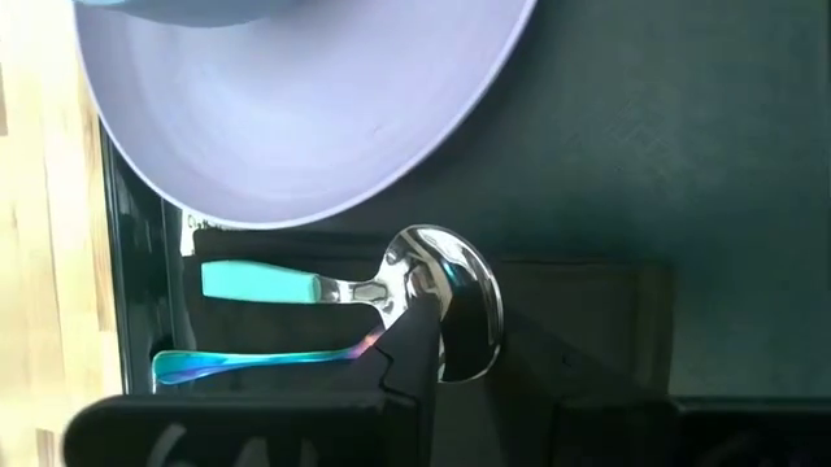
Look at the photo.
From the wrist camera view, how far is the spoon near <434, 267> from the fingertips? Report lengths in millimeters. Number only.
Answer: 12
